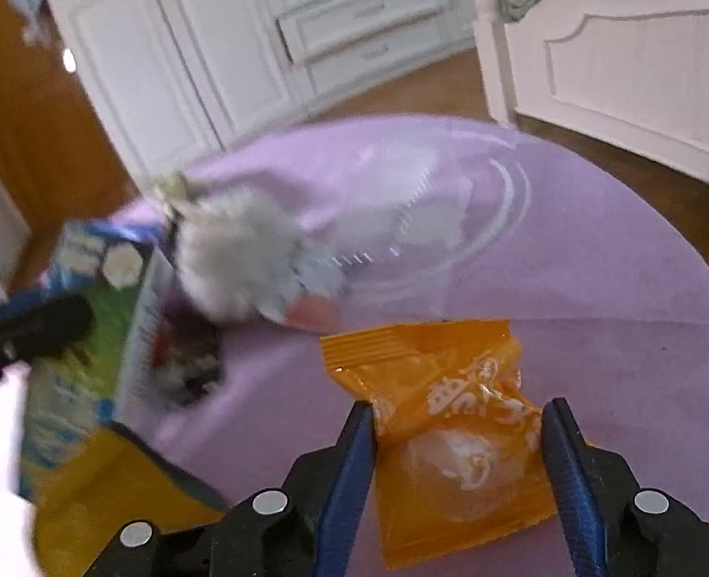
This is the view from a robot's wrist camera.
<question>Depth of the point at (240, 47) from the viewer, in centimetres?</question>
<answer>183.3 centimetres</answer>
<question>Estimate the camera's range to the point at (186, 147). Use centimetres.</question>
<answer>196.8 centimetres</answer>
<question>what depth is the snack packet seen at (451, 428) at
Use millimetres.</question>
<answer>110 millimetres</answer>
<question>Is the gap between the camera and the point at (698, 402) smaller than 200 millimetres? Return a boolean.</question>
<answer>true</answer>
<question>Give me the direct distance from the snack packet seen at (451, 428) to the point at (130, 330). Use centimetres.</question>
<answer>13.2 centimetres</answer>
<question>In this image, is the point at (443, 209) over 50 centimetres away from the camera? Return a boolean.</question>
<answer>false</answer>
